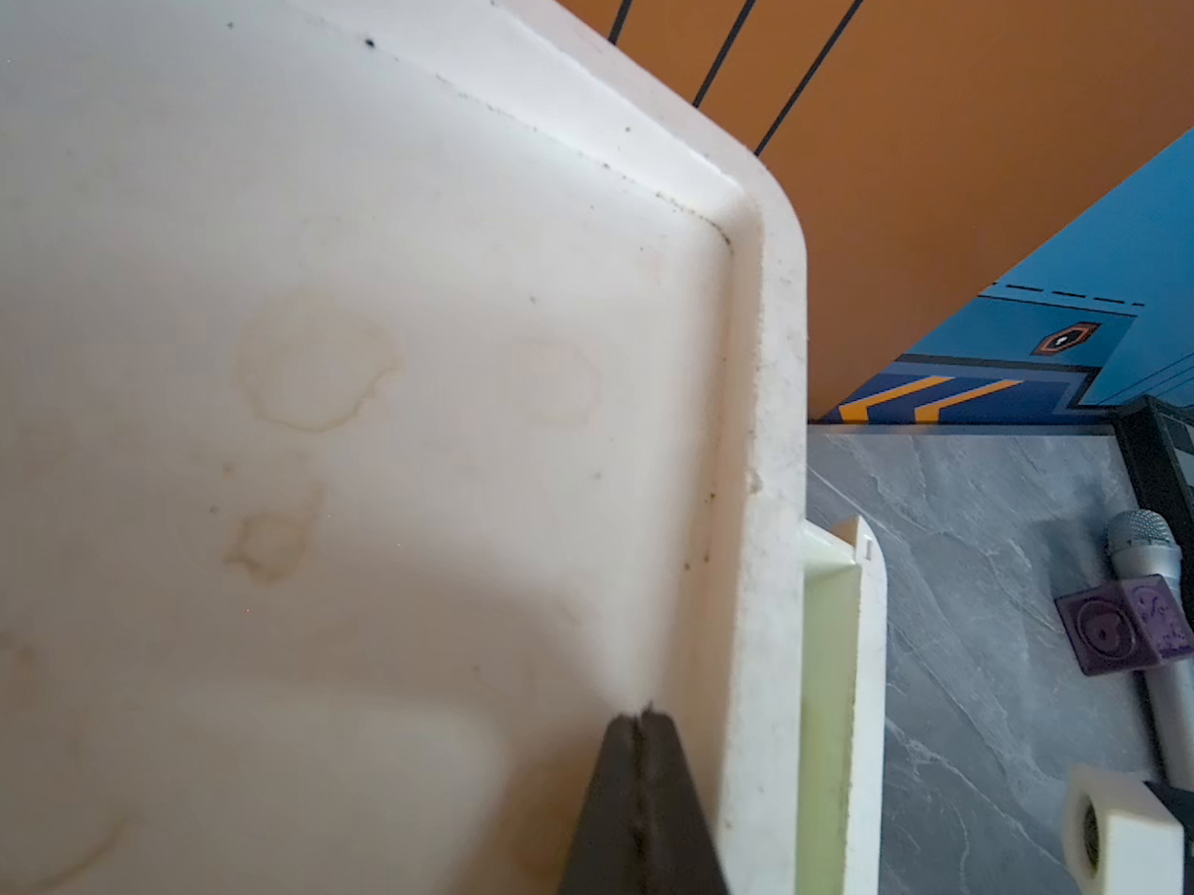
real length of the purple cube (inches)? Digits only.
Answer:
3.3
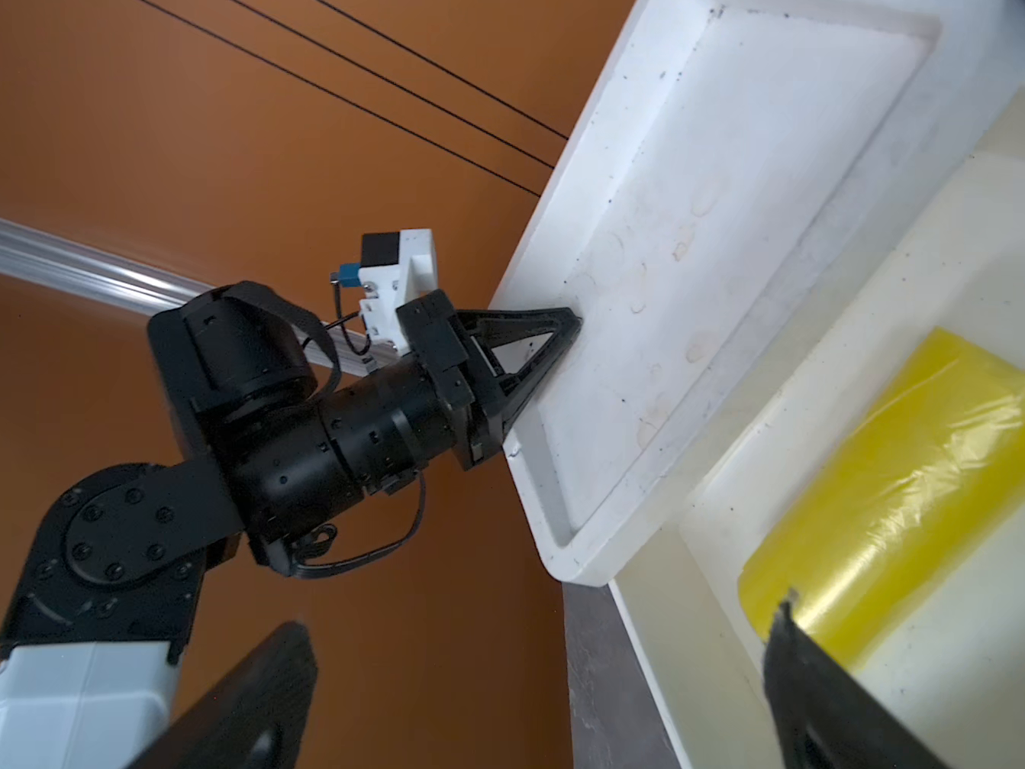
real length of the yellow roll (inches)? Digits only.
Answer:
5.0
